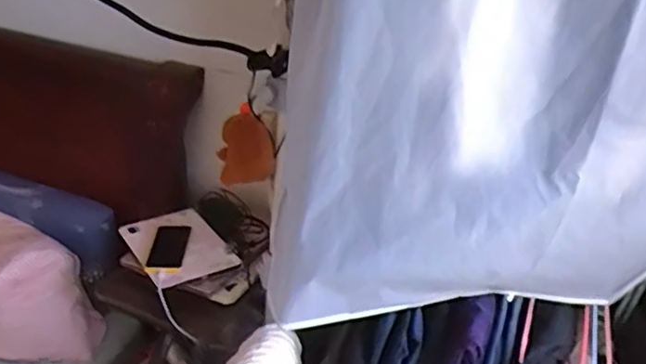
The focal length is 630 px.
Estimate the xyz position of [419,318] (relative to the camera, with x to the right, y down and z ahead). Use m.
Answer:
(0.131, 0.186, 0.858)

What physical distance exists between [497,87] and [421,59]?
0.079m

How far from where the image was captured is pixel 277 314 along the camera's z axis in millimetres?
710

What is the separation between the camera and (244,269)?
1.319 meters

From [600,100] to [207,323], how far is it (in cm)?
88.2

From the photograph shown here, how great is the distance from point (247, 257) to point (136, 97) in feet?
1.547

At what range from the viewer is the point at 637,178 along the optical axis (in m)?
0.634

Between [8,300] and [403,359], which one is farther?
[8,300]

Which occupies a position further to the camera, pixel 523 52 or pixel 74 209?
pixel 74 209

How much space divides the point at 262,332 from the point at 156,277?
300 mm

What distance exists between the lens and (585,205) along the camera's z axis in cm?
63.7

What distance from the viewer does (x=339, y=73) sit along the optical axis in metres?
0.605

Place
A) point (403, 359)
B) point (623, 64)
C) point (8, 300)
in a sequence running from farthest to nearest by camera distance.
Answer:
point (8, 300) → point (403, 359) → point (623, 64)

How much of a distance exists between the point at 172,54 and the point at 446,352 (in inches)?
42.49

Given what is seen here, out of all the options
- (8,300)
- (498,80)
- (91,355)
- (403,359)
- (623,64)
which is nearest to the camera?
(623,64)

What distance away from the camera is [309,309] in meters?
0.691

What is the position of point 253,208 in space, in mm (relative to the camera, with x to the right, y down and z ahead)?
(-170, 65, 1521)

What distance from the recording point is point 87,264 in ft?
5.009

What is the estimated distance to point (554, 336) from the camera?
0.940 m

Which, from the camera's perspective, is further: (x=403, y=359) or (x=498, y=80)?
(x=403, y=359)

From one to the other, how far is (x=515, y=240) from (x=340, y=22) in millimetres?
284

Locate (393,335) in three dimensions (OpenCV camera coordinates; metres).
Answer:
(0.098, 0.216, 0.877)

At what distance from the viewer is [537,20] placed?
0.603m
